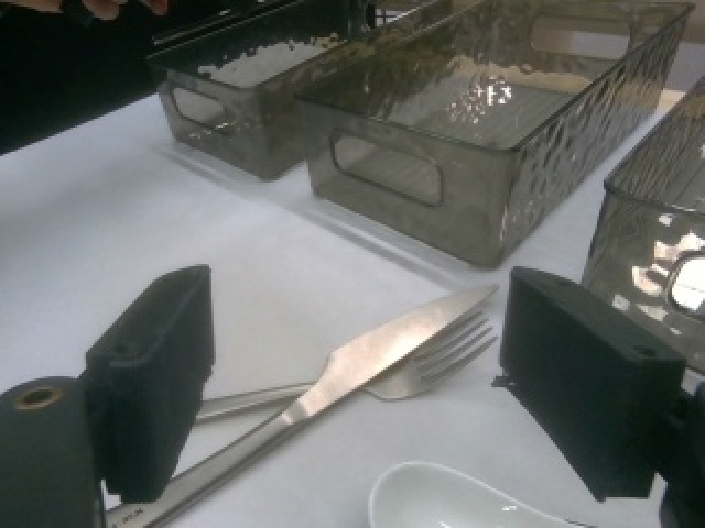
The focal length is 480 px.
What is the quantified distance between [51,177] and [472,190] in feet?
1.24

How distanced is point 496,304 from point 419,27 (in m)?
0.29

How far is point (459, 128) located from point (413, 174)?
132mm

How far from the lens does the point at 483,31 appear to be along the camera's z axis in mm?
449

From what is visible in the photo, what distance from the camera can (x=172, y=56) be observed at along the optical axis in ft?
1.37

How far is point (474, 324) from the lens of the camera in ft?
0.82

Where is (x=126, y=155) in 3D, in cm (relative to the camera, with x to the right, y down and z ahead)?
(-21.5, -10.4, 43.8)

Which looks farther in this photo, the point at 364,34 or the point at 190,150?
the point at 190,150

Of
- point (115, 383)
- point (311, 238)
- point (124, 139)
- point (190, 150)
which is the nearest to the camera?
point (115, 383)

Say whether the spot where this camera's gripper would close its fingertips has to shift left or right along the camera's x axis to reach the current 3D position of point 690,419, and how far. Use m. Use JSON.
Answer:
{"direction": "right", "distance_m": 0.046}

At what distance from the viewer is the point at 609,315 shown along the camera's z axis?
0.08 metres

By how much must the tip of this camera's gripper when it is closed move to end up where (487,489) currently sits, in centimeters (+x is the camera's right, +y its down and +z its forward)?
(4.9, 7.5, 6.4)

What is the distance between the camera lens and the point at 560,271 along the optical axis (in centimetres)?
27.7

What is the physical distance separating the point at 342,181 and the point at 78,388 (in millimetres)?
273

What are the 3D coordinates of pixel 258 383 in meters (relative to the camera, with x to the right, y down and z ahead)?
(-0.046, 0.059, 0.233)

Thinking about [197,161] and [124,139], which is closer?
[197,161]

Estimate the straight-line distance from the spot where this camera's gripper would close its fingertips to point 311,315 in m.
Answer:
0.16

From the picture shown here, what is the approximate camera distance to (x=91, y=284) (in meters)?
0.30

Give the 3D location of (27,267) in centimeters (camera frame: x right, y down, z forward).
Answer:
(-23.0, 0.2, 32.0)

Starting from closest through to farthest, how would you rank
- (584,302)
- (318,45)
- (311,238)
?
(584,302), (311,238), (318,45)

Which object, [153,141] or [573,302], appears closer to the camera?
[573,302]

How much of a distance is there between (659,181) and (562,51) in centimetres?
20.7

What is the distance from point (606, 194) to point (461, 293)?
0.280 ft

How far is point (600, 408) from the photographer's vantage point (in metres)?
0.08

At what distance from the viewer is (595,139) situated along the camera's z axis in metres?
0.32

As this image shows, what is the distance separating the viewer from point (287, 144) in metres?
0.37

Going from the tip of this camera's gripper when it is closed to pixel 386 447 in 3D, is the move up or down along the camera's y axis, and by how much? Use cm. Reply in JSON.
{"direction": "down", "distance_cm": 7.1}
